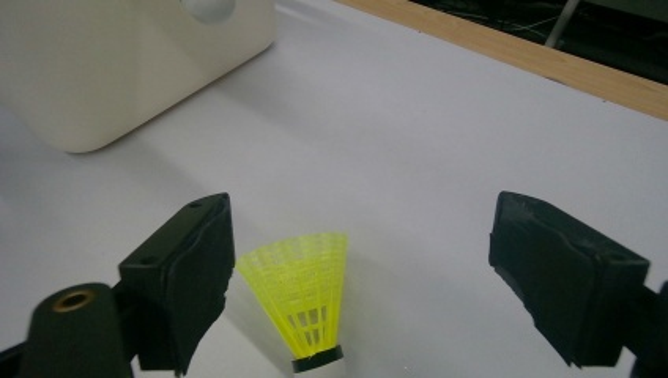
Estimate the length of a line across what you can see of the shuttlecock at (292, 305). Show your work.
Physical size ~ 5.7 cm
Opposite edges: (292, 238), (292, 352)
Apparent size = 352 - 238 = 114 px
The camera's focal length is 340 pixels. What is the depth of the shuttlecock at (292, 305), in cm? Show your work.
Distance from the camera = focal length * physical size / apparent size = 340 * 5.7 / 114 = 17.0 cm
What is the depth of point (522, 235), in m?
0.082
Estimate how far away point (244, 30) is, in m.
0.327
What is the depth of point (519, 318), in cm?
20.3
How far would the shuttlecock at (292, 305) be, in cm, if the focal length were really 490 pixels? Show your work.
Distance from the camera = focal length * physical size / apparent size = 490 * 5.7 / 114 = 24.5 cm
